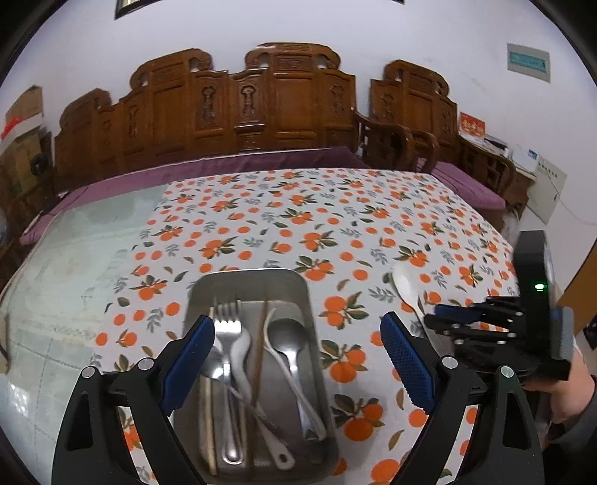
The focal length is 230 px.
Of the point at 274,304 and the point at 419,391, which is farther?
the point at 274,304

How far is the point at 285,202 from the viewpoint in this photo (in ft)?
1.519

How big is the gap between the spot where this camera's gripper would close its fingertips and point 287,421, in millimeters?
127

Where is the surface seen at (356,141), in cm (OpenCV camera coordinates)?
(32.1, -61.6, 112.5)

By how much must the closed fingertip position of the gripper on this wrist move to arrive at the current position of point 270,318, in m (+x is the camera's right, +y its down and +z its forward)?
(-0.031, 0.040, 0.126)

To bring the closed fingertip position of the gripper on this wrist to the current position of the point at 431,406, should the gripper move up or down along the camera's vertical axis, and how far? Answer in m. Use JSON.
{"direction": "down", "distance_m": 0.018}

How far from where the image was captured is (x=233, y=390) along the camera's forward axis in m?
0.177

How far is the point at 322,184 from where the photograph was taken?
541 millimetres

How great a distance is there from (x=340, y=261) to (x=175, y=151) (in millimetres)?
1172

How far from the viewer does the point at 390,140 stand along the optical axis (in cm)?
80.1

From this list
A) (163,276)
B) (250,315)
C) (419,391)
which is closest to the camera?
(419,391)

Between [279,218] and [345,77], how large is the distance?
1.128 meters

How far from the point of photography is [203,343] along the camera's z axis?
9.6 centimetres

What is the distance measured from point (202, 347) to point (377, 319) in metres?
0.220

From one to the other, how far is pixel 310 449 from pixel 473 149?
1674mm

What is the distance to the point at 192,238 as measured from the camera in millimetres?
372

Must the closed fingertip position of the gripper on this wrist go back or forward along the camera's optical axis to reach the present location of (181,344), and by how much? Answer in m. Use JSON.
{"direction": "back", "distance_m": 0.048}

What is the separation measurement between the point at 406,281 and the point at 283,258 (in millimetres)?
184

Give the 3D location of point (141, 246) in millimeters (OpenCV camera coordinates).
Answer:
(-288, -14, 352)

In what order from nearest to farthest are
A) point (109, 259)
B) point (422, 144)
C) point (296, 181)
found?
point (109, 259)
point (296, 181)
point (422, 144)

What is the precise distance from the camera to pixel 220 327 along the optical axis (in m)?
0.209

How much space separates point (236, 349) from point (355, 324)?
0.139m

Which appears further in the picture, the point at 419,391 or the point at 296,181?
the point at 296,181

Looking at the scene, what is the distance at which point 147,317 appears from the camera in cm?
24.6

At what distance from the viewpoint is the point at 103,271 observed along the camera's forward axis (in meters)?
0.306

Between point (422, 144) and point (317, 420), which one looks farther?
point (422, 144)

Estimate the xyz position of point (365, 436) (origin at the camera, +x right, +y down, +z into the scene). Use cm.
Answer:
(6.3, 17.0, 15.7)
